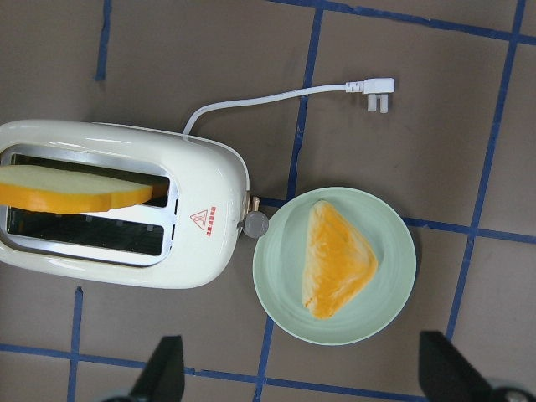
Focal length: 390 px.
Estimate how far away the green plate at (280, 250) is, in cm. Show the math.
Physical size ~ 19.6 cm
Opposite edges: (253, 266), (415, 266)
Size in pixels = 415 - 253 = 162 px
Distance from the camera = focal length * physical size / size in pixels = 390 * 19.6 / 162 = 47.2 cm
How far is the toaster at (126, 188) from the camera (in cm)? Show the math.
Physical size ~ 13.1 cm
Opposite edges: (117, 283), (132, 128)
Size in pixels = sqrt((132 - 117)**2 + (283 - 128)**2) = 156 px
Distance from the camera = focal length * physical size / size in pixels = 390 * 13.1 / 156 = 32.8 cm
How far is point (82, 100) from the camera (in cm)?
46.1
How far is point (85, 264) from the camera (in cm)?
32.4
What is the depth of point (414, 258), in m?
0.467
